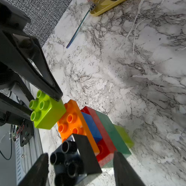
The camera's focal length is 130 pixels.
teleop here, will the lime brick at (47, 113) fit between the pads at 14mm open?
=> no
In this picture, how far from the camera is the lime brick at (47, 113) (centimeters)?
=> Roughly 12.6cm from the viewpoint.
